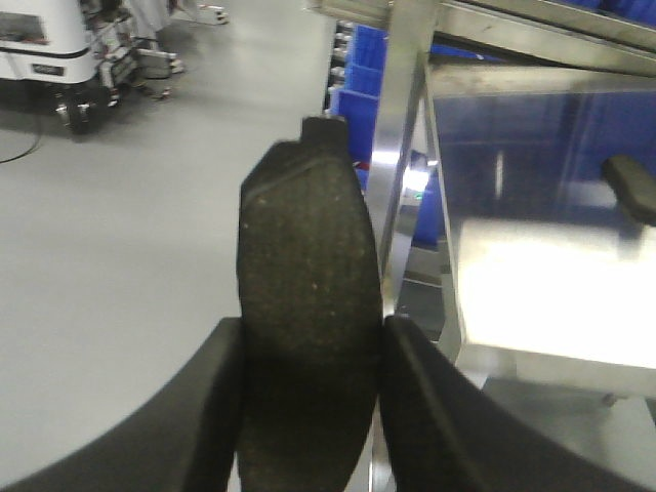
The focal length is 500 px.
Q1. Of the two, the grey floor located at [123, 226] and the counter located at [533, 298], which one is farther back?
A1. the grey floor

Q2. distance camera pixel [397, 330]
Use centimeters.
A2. 10.7 centimeters

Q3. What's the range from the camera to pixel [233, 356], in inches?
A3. 3.9 inches

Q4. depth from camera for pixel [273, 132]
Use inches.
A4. 82.1 inches

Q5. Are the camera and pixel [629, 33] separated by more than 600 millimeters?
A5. yes

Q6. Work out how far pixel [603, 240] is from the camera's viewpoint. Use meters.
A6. 0.468 meters

